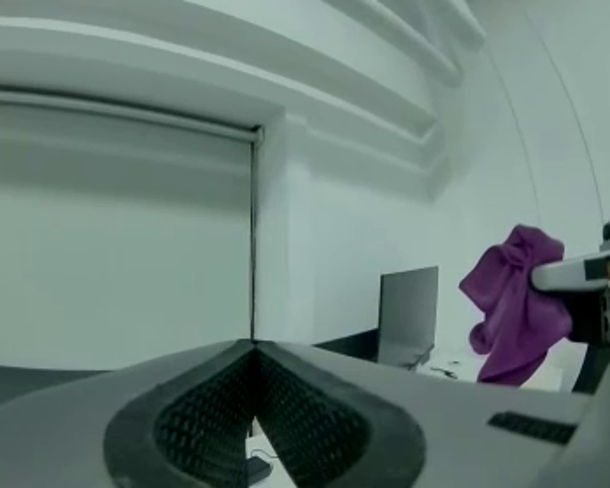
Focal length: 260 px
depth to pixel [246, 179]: 99 centimeters
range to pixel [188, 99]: 75 centimeters
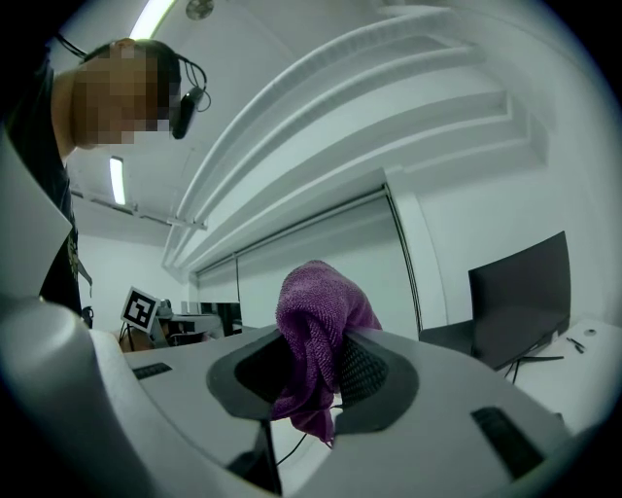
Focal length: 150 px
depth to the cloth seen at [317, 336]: 8 centimeters
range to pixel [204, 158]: 172 centimeters
